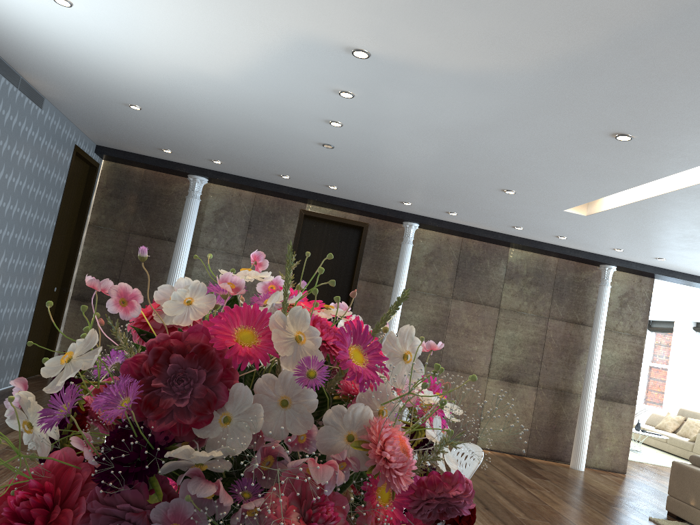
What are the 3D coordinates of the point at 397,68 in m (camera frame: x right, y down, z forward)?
(0.29, -1.20, 3.76)

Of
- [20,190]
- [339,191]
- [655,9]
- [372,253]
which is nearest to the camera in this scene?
[655,9]

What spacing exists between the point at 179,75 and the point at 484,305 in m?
5.58

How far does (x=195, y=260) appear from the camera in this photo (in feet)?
27.0

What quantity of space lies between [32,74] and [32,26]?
4.04 feet

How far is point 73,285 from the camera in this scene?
7984 millimetres

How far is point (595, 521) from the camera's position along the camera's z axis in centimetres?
573

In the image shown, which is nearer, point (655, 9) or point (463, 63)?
point (655, 9)

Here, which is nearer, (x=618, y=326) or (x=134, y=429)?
(x=134, y=429)

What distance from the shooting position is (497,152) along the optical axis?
497 cm

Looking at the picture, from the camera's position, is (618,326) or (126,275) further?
(618,326)

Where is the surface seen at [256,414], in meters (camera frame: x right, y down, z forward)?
(-0.09, 0.14, 0.56)

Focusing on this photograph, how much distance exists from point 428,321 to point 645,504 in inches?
134

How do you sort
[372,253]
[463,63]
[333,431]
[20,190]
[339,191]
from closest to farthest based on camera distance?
[333,431] → [463,63] → [20,190] → [339,191] → [372,253]

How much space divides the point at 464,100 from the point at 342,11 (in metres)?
1.19

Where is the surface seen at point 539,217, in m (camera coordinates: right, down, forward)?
(2.17, -0.52, 6.97)

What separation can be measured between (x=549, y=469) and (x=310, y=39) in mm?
6614

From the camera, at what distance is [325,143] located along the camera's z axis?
570 centimetres

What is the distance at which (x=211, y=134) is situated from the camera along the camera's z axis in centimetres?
615

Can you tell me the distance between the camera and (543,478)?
734 centimetres

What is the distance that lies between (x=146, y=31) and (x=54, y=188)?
3.45m

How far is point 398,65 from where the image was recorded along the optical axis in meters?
3.71

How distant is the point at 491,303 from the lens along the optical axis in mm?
8708
